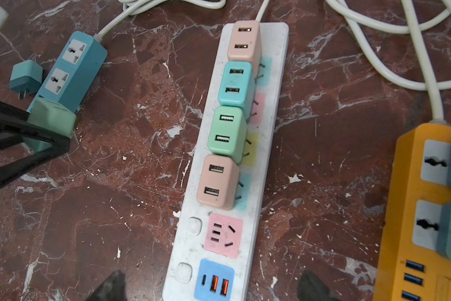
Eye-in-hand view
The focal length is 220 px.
- I want to know the distance between the gripper fingertips and the orange power strip located at (425, 288).
- 7.3 inches.
- For the white power strip located at (189, 252), what's the left/right correction for the gripper?
- Left by 0.7 inches.
- How much does the wrist need to advance for the fingertips to be even with the white power strip located at (189, 252)?
- 3.8 inches.
